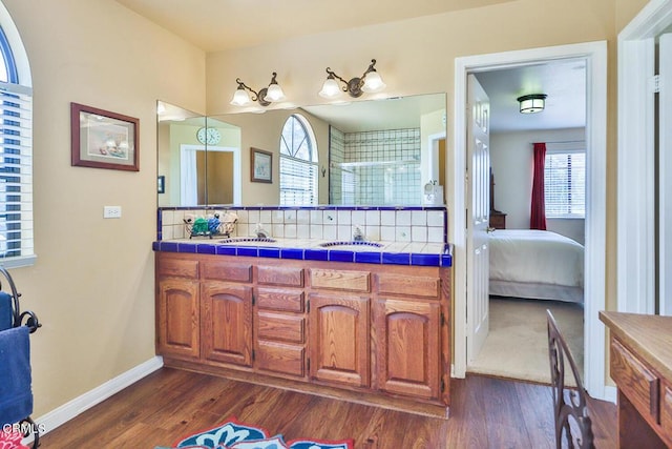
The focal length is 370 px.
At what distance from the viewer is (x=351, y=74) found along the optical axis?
2637 mm

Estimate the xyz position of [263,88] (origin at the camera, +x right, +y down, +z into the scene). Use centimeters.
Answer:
(-57, -105, 287)

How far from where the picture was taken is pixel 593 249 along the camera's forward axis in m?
2.17

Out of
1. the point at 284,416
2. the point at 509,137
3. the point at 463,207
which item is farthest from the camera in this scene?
the point at 509,137

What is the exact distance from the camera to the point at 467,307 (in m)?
2.48

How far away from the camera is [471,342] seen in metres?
2.58

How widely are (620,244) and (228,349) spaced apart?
2.41m

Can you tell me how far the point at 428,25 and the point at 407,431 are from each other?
2.45 meters

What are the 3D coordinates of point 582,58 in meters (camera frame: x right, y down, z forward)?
(1.45, -0.98, 2.18)

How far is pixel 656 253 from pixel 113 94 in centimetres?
324

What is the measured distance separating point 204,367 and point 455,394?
5.43ft

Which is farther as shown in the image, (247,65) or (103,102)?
(247,65)

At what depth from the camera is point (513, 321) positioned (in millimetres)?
3582

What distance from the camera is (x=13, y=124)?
5.79 ft

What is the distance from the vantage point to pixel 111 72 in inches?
89.2

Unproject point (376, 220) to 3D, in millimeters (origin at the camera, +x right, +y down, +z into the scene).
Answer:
(289, -30, 2646)

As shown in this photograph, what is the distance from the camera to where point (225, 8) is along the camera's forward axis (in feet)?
7.70

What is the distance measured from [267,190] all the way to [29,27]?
163 centimetres

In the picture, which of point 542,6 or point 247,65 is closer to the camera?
point 542,6

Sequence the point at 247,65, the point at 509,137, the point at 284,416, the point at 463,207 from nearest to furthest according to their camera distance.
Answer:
1. the point at 284,416
2. the point at 463,207
3. the point at 247,65
4. the point at 509,137

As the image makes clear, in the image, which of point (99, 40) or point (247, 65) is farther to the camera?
point (247, 65)

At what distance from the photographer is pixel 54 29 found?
1935 mm

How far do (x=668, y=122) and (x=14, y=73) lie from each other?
126 inches
